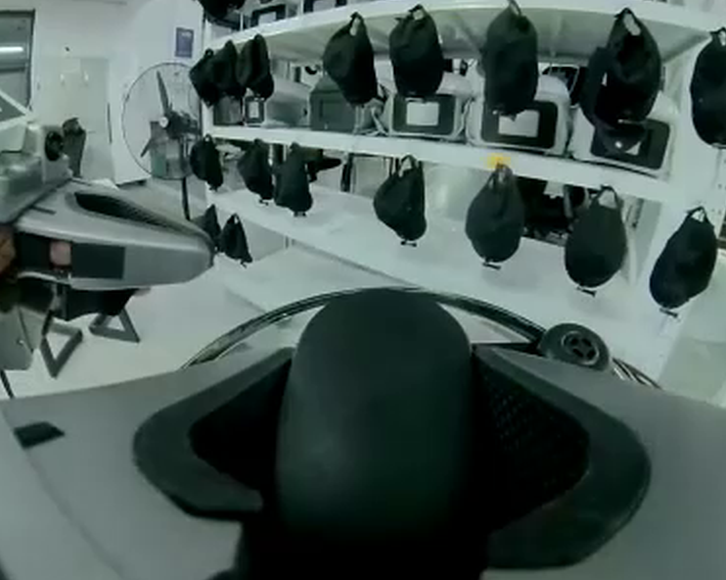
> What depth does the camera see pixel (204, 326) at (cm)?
159.0 cm.
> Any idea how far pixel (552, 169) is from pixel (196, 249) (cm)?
75.0 cm.
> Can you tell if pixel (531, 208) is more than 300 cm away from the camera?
No.
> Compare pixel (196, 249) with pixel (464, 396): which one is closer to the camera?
Pixel (464, 396).
